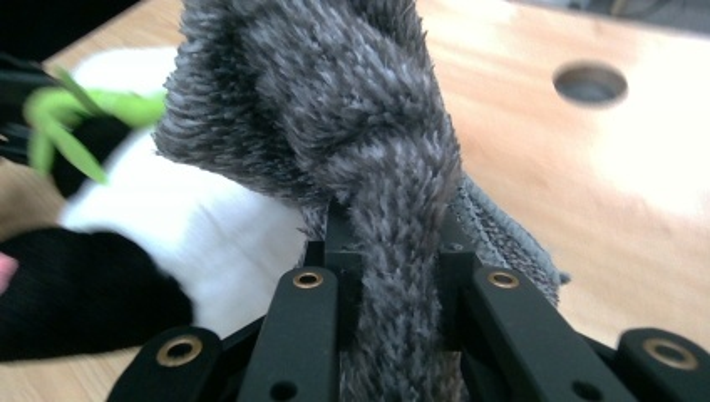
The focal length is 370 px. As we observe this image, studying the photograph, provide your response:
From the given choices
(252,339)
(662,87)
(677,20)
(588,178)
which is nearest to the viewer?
(252,339)

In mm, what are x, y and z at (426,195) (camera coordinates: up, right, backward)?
(1, 15, -75)

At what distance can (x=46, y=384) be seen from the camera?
0.219m

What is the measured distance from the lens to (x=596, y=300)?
0.190 metres

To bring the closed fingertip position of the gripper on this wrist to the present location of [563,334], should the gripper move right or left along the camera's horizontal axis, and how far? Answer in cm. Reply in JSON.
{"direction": "right", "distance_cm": 2.4}

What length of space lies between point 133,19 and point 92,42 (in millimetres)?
59

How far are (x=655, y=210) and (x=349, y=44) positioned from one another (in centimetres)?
23.0

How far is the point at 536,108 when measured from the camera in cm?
27.3

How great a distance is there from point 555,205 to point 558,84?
117 mm

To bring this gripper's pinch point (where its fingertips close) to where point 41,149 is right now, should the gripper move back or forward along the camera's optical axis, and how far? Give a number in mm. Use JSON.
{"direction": "forward", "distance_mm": 53}

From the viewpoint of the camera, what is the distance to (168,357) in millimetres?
54

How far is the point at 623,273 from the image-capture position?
19.6 cm

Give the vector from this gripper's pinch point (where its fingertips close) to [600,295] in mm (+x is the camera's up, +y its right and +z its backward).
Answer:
(-44, 122, -79)

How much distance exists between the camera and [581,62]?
0.291 m

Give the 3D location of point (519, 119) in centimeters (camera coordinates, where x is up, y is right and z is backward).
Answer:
(6.0, 12.3, -26.9)

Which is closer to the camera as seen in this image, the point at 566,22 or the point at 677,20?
the point at 566,22

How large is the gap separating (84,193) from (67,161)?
0.69 inches

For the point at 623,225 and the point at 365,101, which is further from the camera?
the point at 623,225

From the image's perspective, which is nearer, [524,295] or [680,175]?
[524,295]

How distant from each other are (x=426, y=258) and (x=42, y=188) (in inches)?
15.09

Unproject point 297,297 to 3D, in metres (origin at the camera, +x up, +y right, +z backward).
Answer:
(-0.018, -0.010, -0.067)

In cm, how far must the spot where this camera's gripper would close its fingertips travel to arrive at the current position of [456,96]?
21.6

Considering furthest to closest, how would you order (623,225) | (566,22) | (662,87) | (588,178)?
1. (566,22)
2. (662,87)
3. (588,178)
4. (623,225)

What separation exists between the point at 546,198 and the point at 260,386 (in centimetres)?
22.7

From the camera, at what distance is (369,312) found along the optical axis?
0.075m

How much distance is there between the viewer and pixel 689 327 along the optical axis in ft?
0.580

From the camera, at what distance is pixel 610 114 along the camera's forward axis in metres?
0.257
